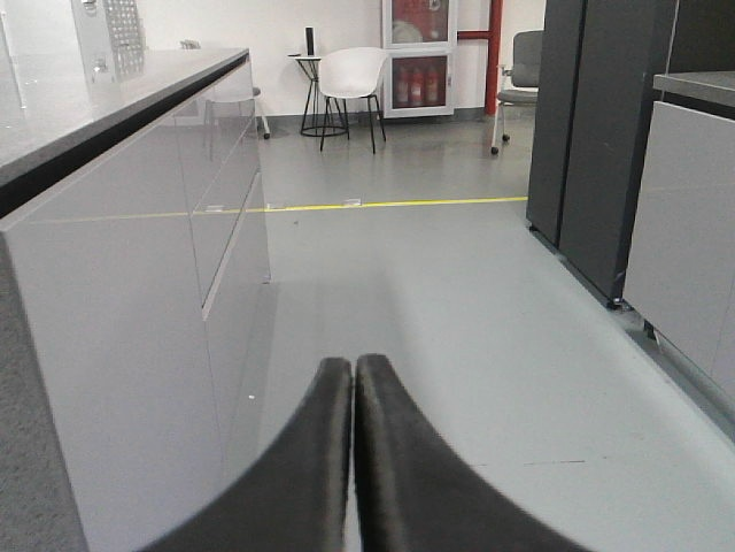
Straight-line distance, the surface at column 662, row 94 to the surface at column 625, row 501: 115 cm.
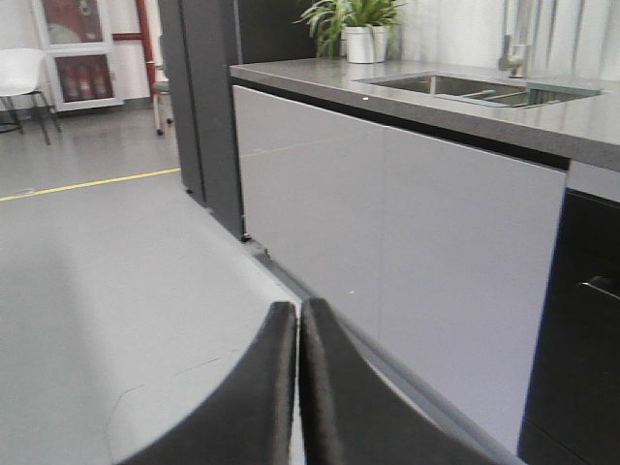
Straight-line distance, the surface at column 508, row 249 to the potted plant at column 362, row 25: 120 cm.
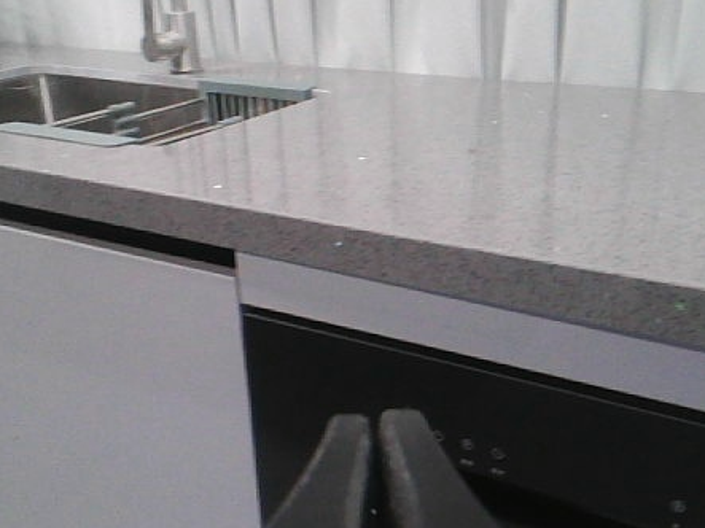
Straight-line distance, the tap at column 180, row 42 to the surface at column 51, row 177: 57 cm.
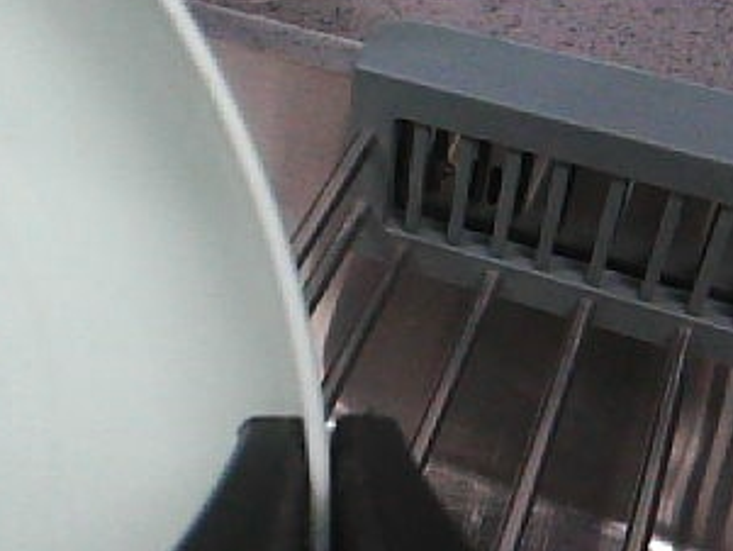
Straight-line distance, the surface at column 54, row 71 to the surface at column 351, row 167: 30 cm.
